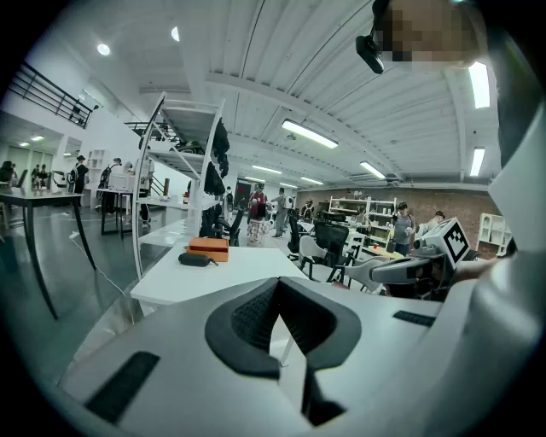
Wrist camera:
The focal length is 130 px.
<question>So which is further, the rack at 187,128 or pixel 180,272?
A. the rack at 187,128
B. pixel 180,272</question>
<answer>A. the rack at 187,128</answer>
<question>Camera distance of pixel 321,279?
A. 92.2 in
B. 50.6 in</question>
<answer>B. 50.6 in</answer>
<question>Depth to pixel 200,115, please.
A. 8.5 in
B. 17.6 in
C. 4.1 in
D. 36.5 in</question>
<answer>D. 36.5 in</answer>
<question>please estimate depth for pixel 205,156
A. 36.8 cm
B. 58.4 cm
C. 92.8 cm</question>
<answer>C. 92.8 cm</answer>
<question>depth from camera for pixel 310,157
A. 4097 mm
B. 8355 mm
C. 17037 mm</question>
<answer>A. 4097 mm</answer>
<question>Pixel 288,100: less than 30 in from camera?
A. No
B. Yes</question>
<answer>A. No</answer>
